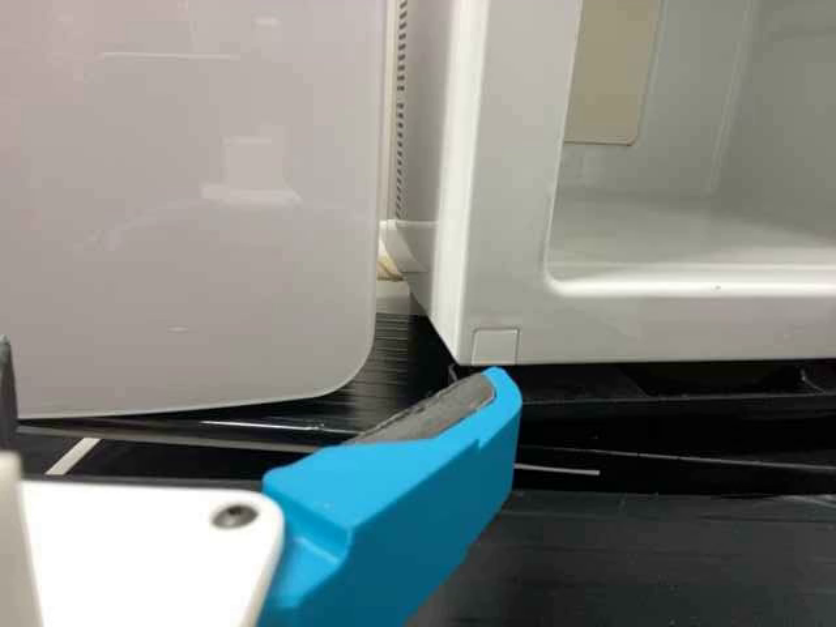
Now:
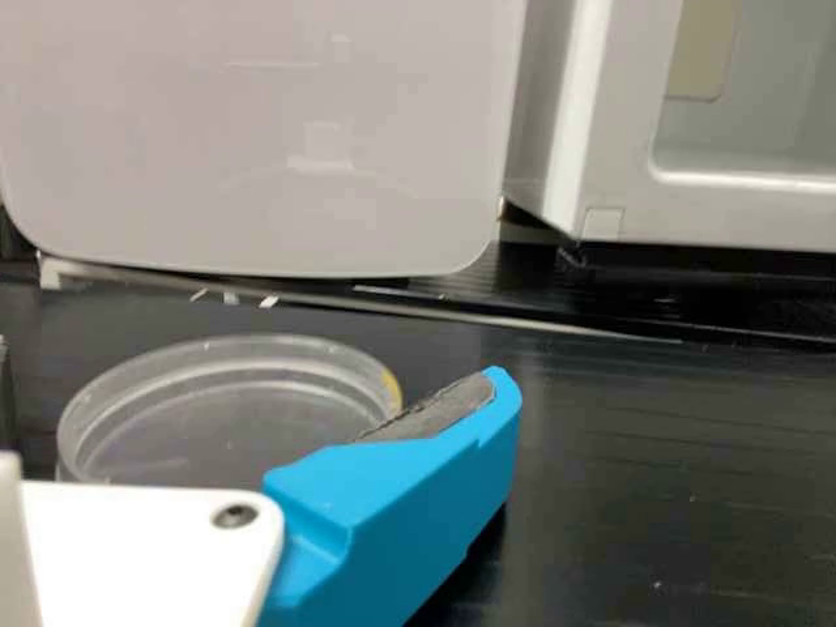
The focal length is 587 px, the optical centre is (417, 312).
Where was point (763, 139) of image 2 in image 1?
[680, 182]
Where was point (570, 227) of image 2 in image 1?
[455, 350]
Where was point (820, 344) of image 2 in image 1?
[758, 470]
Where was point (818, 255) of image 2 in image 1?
[747, 363]
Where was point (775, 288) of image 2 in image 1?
[701, 407]
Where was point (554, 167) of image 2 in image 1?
[436, 273]
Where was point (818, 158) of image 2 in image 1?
[739, 203]
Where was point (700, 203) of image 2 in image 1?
[607, 316]
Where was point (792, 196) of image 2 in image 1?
[712, 302]
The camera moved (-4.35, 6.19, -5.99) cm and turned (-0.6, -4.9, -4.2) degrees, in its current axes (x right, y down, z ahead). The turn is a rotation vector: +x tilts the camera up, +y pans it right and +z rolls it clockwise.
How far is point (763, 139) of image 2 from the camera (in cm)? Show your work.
Same point in image 1: (680, 182)
Lens distortion: small
With the camera's turn undone = (680, 182) rotated by (0.6, 4.9, 4.2) degrees = (753, 192)
Shift in y = 192 - 139 = 53 px
Pixels from centre = 192 - 312 = -120 px
Depth = (focal length · move down - pixels from centre · move ahead) / shift = (587 · 6.19 - (-120) · (-5.99)) / 53 = (3633.53 - 718.8) / 53 = 2914.73 / 53 = 55.0 cm
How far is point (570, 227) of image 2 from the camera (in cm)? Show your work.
Same point in image 1: (455, 350)
Lens distortion: small
With the camera's turn undone = (455, 350) rotated by (0.6, 4.9, 4.2) degrees = (503, 349)
Shift in y = 349 - 227 = 122 px
Pixels from centre = 349 - 312 = 37 px
Depth = (focal length · move down - pixels from centre · move ahead) / shift = (587 · 6.19 - 37 · (-5.99)) / 122 = (3633.53 - (-221.63)) / 122 = 3855.16 / 122 = 31.6 cm
